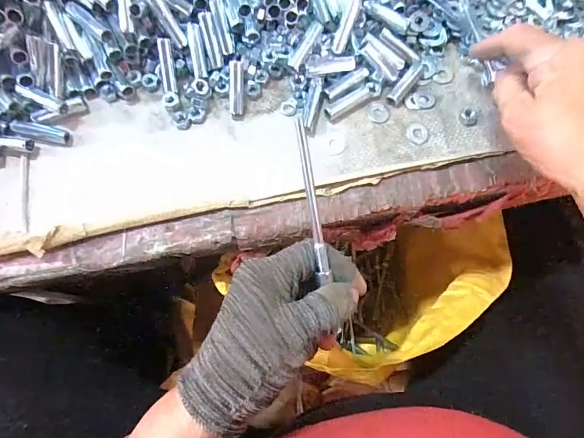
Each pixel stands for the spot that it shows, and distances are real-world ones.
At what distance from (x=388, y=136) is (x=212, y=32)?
16.9 cm

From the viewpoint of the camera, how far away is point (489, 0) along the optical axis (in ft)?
1.117

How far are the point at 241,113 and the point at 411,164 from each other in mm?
148

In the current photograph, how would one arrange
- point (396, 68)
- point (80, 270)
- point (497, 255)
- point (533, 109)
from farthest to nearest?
point (497, 255)
point (396, 68)
point (80, 270)
point (533, 109)

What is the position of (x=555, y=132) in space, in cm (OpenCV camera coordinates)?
(16.7, -5.5, 24.8)

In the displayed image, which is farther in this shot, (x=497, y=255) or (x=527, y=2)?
(x=497, y=255)

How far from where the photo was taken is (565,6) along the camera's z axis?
1.135ft

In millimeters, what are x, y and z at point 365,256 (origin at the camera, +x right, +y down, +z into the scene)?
(119, 60, 637)

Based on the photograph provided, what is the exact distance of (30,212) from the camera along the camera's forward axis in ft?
1.006

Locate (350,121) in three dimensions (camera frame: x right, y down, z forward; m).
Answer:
(0.050, -0.083, 0.332)

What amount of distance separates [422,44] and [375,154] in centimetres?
11.1

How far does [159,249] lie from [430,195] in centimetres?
22.2

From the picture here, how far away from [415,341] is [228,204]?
22.6 centimetres

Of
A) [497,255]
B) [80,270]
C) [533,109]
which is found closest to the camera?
[533,109]

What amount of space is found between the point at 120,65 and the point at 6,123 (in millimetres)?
100

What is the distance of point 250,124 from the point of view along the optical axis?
33.4 centimetres

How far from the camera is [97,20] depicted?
0.307 meters

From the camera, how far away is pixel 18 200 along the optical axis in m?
0.309

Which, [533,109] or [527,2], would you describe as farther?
[527,2]

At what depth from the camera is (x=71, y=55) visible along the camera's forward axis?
1.038 feet

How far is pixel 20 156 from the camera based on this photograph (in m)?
0.315

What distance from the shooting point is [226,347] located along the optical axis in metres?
0.224
